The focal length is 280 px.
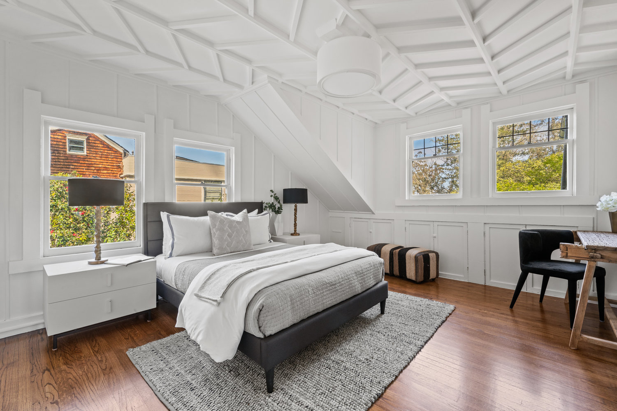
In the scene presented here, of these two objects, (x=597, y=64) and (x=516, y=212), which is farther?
(x=516, y=212)

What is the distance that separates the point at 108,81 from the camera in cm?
285

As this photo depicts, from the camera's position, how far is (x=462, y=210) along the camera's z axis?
3.91 metres

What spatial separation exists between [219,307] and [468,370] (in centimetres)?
169

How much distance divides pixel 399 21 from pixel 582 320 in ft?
8.76

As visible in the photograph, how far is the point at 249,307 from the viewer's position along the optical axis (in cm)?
164

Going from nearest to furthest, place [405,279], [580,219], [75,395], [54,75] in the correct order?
1. [75,395]
2. [54,75]
3. [580,219]
4. [405,279]

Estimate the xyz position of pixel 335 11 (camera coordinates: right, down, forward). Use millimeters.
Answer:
(196, -1429, 2061)

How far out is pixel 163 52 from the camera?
2625mm

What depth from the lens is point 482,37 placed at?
238 cm

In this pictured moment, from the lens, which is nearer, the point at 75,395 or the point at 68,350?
the point at 75,395

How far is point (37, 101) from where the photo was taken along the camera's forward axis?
244cm

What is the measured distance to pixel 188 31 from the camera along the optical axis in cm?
231

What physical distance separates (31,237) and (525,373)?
396 centimetres

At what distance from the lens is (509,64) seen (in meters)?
2.86

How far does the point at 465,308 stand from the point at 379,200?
89.2 inches

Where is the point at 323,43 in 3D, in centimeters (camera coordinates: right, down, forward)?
(13, -140, 241)

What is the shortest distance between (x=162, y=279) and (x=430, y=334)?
2.45 metres

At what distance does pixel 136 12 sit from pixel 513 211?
14.3 ft

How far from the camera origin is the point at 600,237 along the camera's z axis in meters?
2.42

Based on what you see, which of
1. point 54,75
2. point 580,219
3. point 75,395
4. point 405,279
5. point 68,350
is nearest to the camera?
point 75,395

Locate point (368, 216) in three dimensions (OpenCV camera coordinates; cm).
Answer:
(106, 19, 492)

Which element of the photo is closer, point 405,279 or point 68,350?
point 68,350
